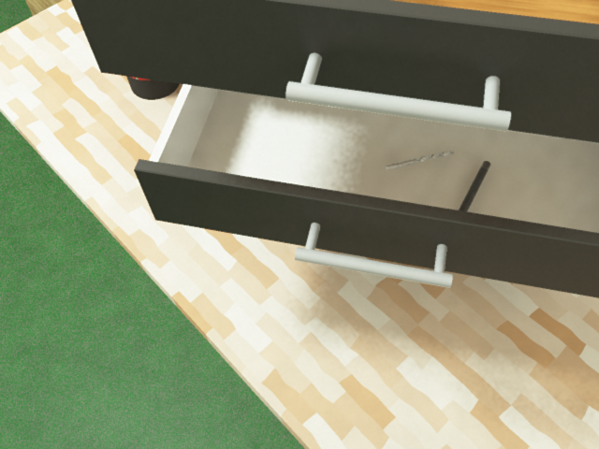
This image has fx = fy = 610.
sensor-to-point column 39, row 186 distance	1.994 meters
shallower of point column 496, row 260 and point column 563, row 70	point column 563, row 70
distance from camera to point column 563, row 146	0.592 meters
